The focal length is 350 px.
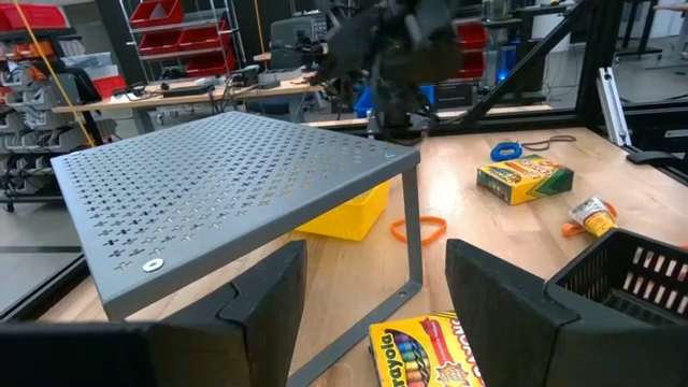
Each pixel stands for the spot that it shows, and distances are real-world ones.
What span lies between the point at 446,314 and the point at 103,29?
4.947m

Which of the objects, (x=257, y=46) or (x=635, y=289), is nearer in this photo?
(x=635, y=289)

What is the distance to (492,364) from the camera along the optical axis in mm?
80

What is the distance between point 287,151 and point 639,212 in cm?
40.3

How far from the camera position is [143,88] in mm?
2270

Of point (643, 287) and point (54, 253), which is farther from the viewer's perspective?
point (54, 253)

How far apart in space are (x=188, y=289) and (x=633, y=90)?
407.6 cm

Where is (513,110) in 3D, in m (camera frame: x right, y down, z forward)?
(0.357, -0.186, 0.743)

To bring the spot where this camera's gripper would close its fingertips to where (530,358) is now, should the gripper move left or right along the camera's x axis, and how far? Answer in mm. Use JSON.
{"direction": "right", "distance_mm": 25}

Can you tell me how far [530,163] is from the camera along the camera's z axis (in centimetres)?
48.0

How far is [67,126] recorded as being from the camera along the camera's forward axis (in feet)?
7.612

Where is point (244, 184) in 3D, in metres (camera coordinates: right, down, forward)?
(-0.071, -0.009, 0.242)

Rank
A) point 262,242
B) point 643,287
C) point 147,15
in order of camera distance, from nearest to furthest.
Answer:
point 262,242 → point 643,287 → point 147,15

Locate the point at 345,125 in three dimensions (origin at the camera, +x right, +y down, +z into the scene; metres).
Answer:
(-0.003, -0.165, 0.802)

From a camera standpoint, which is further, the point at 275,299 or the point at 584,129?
the point at 584,129

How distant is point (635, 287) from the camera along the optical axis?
0.282 meters

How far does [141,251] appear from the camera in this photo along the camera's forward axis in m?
0.180

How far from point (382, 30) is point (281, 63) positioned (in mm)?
2260

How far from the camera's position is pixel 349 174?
0.232 metres

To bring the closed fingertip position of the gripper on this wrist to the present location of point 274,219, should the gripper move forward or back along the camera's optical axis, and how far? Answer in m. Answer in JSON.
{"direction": "forward", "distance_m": 0.083}

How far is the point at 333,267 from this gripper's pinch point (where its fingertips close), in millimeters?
266

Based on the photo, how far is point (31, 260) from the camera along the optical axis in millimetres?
2038

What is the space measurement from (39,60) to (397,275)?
2.843 metres

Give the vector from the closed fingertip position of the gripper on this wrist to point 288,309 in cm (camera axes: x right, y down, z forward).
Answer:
(-2.4, 0.8, -2.4)

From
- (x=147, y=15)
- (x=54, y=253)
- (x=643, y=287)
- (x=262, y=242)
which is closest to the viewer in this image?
(x=262, y=242)

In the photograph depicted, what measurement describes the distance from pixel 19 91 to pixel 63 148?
40.5 centimetres

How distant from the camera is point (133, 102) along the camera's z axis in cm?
199.1
